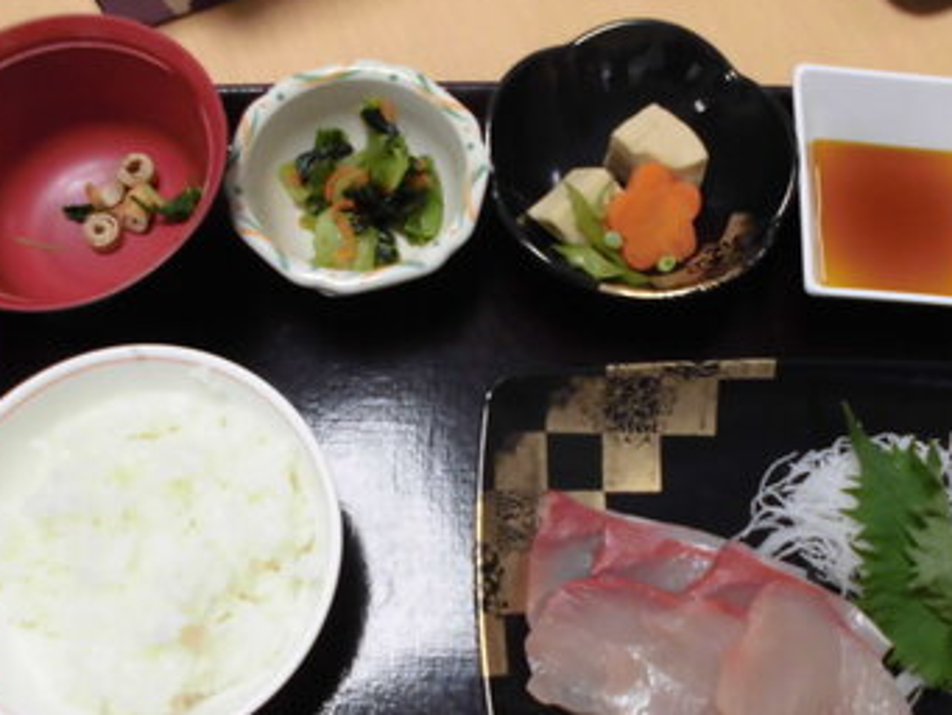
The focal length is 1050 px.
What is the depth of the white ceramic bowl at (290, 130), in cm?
39.2
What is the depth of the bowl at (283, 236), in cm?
39.2
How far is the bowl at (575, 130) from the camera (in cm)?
39.4
